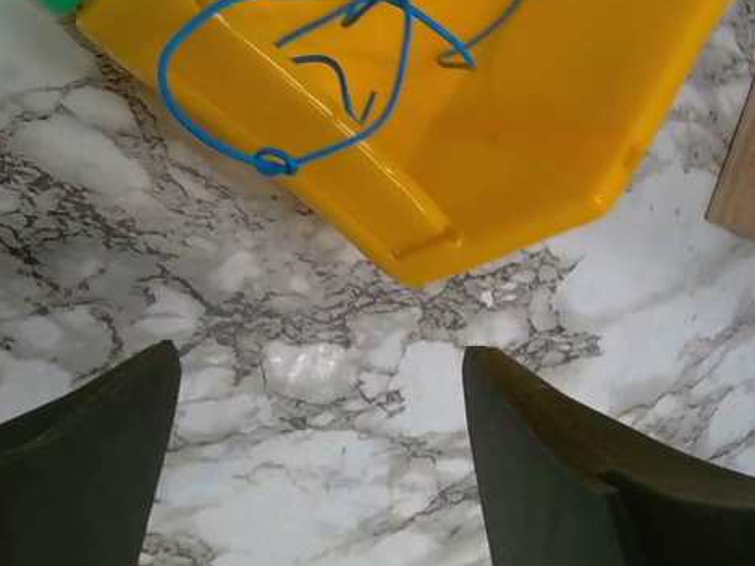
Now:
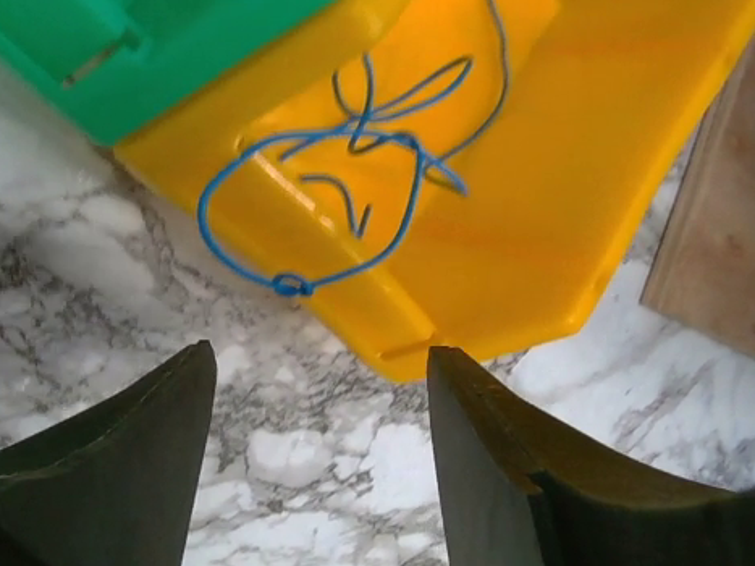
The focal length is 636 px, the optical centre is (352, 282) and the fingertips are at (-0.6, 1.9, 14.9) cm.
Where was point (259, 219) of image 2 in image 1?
[234, 90]
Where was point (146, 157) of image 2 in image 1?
[104, 24]
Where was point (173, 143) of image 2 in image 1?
out of view
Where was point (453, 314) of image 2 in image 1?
[471, 207]
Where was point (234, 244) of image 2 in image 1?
[207, 117]
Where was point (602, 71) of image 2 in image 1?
out of view
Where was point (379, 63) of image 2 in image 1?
out of view
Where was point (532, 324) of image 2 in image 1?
[556, 208]
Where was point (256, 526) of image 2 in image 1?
[279, 442]
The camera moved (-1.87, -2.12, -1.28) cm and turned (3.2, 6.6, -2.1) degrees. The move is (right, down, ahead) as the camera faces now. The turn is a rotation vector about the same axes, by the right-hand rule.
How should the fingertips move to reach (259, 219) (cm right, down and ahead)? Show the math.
In image 1: (234, 90)
Lens distortion: small
Corrected for the turn = (234, 90) rotated by (-3.2, -6.6, 2.1) degrees = (165, 118)
Shift in y = 118 − 219 = -101 px
Pixels from centre = 118 − 282 = -164 px
Depth = (focal length × move down − pixels from centre × move ahead) / shift = (636 × (-2.12) − (-164) × (-1.28)) / (-101) = (-1348.32 − 209.92) / (-101) = -1558.24 / (-101) = 15.4 cm
Right of the camera = (x − centre x) × depth / focal length = (259 − 352) × 15.4 / 636 = -2.3 cm
Down from the camera = (y − centre y) × depth / focal length = (219 − 282) × 15.4 / 636 = -1.5 cm
Offset = (right, down, depth) − fingertips = (-2.3, -1.5, 15.4) − (-0.6, 1.9, 14.9) = (-1.7, -3.4, 0.5) cm
Between the fingers? no
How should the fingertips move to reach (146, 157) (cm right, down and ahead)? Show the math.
In image 1: (104, 24)
Lens distortion: small
Corrected for the turn = (104, 24) rotated by (-3.2, -6.6, 2.1) degrees = (31, 42)
Shift in x = 31 − 146 = -115 px
Pixels from centre = 31 − 352 = -321 px
Depth = (focal length × move right − pixels from centre × move ahead) / shift = (636 × (-1.87) − (-321) × (-1.28)) / (-115) = (-1189.32 − 410.88) / (-115) = -1600.2 / (-115) = 13.9 cm
Right of the camera = (x − centre x) × depth / focal length = (146 − 352) × 13.9 / 636 = -4.5 cm
Down from the camera = (y − centre y) × depth / focal length = (157 − 282) × 13.9 / 636 = -2.7 cm
Offset = (right, down, depth) − fingertips = (-4.5, -2.7, 13.9) − (-0.6, 1.9, 14.9) = (-3.9, -4.6, -1.0) cm
Between the fingers? no
